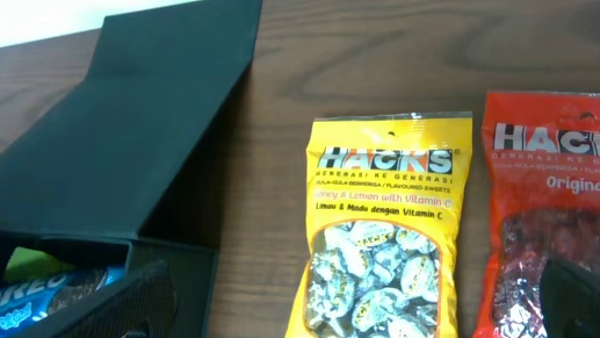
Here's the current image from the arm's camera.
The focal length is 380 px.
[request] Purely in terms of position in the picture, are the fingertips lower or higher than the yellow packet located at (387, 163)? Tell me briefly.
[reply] In the picture, the fingertips appear lower than the yellow packet located at (387, 163).
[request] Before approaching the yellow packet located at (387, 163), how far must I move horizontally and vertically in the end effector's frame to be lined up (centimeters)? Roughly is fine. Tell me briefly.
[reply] It's 2 cm to the right and 4 cm down.
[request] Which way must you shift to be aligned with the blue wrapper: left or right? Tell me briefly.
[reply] Should be left.
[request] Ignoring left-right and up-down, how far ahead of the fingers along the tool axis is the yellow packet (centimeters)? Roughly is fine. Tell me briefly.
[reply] Close to 15 cm.
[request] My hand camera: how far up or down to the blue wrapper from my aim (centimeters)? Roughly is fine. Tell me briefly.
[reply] It's 14 cm down.
